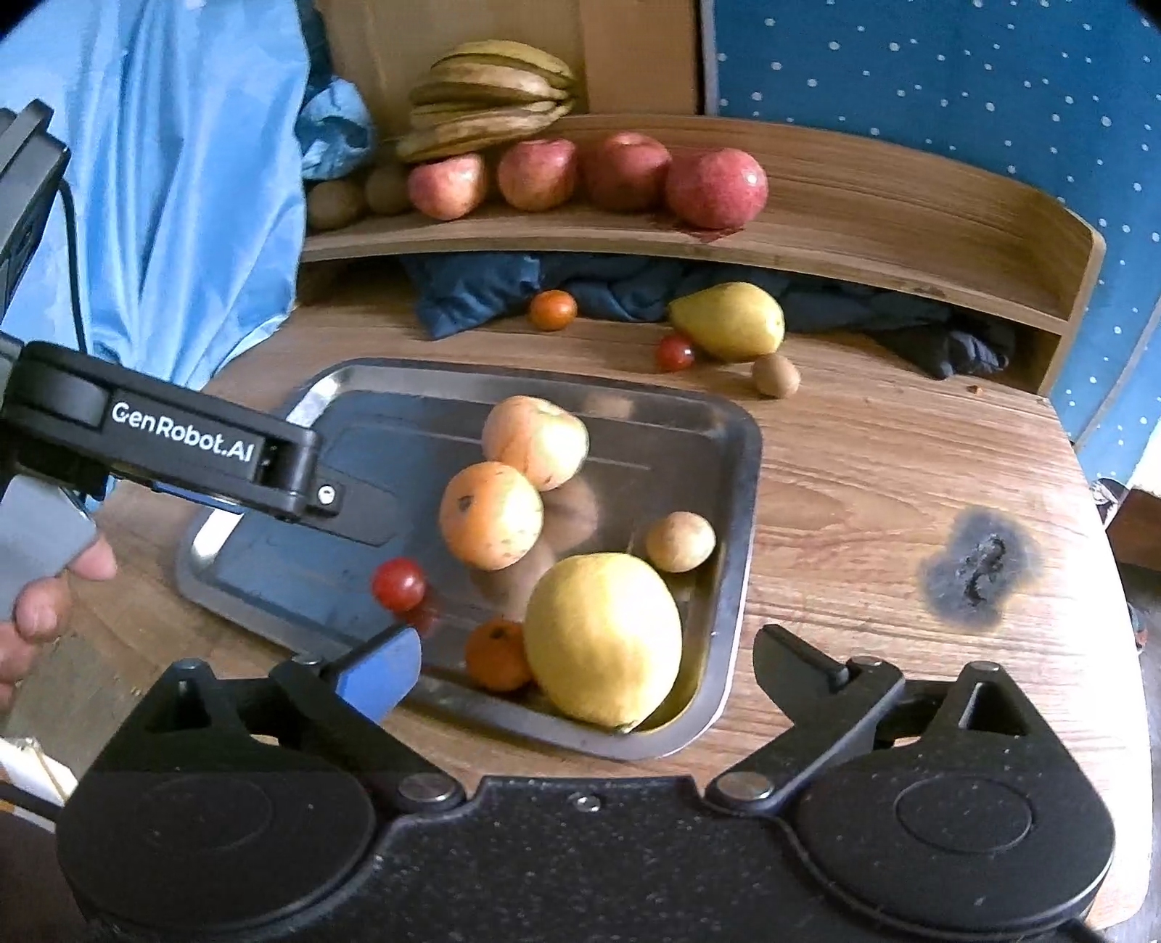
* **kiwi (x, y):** (680, 541)
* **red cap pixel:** Not in view.
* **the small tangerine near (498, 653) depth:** 0.197 metres.
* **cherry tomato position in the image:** (398, 585)
